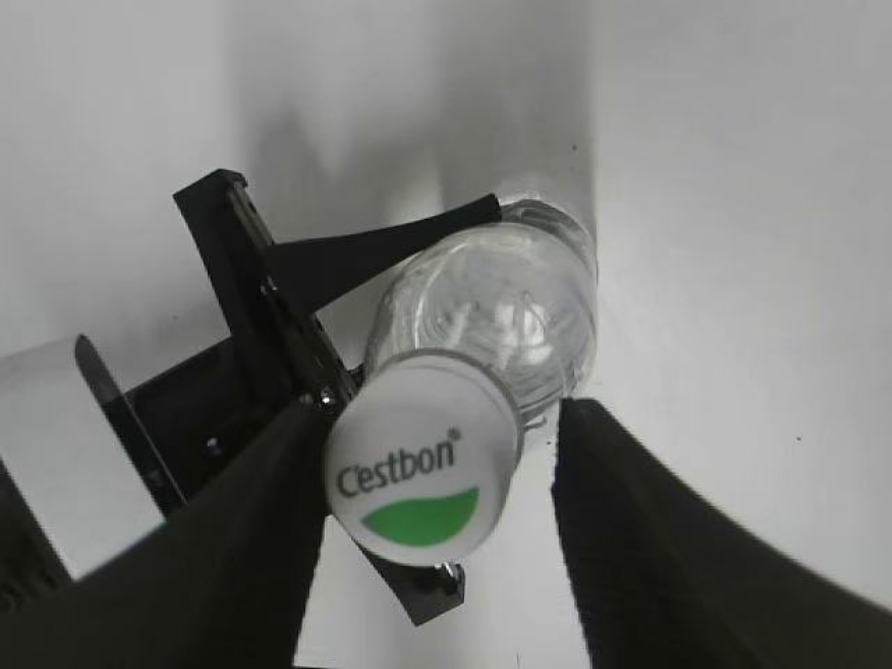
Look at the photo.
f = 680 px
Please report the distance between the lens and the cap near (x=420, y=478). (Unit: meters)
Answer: 0.117 m, roughly.
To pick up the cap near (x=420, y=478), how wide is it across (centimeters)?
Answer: My estimate is 3.2 cm.
